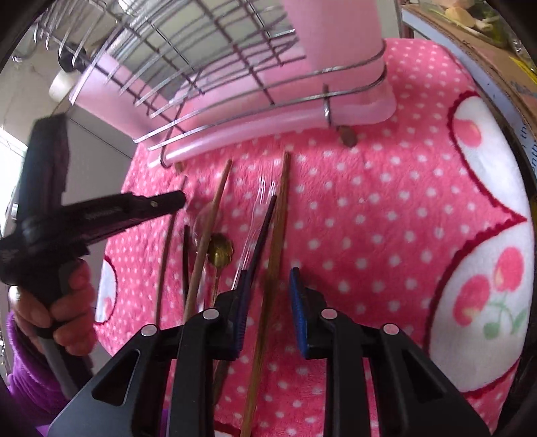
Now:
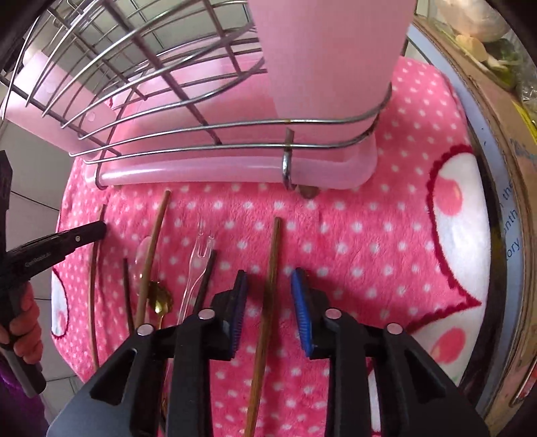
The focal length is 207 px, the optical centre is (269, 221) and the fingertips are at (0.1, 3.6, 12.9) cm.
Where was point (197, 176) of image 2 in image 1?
[255, 138]
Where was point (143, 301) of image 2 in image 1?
[201, 260]
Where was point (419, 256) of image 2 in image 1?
[455, 180]
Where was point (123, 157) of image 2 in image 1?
[186, 135]
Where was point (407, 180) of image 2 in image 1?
[428, 123]
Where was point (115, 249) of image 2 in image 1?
[176, 221]
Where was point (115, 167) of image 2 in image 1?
[180, 145]
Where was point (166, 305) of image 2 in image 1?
[226, 256]
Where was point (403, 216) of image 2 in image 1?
[432, 150]
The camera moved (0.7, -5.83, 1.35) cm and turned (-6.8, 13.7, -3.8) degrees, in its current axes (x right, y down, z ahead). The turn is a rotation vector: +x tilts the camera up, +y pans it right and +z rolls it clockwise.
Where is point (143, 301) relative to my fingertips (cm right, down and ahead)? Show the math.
In image 1: (201, 260)
Lens distortion: too large to triangulate
Depth by eye ~ 12.8 cm
Right of the camera ~ -9.6 cm
Down from the camera ~ 6.1 cm
From the fingertips = (right, down, depth) - fingertips = (-9.6, 6.1, 12.8) - (0.1, 3.6, 12.9) = (-9.7, 2.5, -0.1) cm
Between the fingers? no
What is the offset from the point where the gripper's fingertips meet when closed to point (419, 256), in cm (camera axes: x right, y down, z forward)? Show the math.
In image 1: (455, 180)
Lens distortion: too large to triangulate
Depth by eye ~ 11.0 cm
Right of the camera ~ 10.0 cm
Down from the camera ~ 2.4 cm
From the fingertips = (right, down, depth) - fingertips = (10.0, 2.4, 11.0) - (0.1, 3.6, 12.9) = (9.9, -1.2, -1.9) cm
Between the fingers? no
